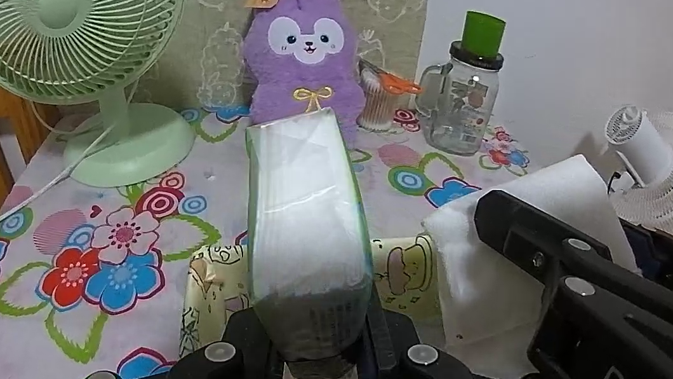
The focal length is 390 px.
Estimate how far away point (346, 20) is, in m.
0.462
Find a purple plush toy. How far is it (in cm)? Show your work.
Location: (302, 43)
Edge pixels: (252, 72), (354, 60)
Size in pixels = √((354 - 252)² + (72 - 60)²) = 103 px
Real size ≈ 12.2 cm
Depth = focal length × real size / size in pixels = 390 × 12.2 / 103 = 46.2 cm
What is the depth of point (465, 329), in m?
0.129
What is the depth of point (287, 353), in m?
0.082
